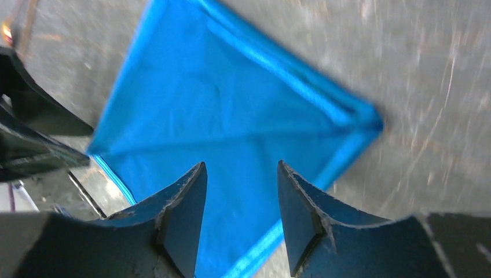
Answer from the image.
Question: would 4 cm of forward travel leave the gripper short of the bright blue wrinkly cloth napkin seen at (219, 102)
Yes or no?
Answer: yes

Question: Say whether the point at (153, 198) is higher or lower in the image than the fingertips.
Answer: lower

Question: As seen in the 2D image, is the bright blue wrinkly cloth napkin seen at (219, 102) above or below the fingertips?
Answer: above

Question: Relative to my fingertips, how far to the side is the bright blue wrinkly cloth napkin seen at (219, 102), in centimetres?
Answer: left 2.1

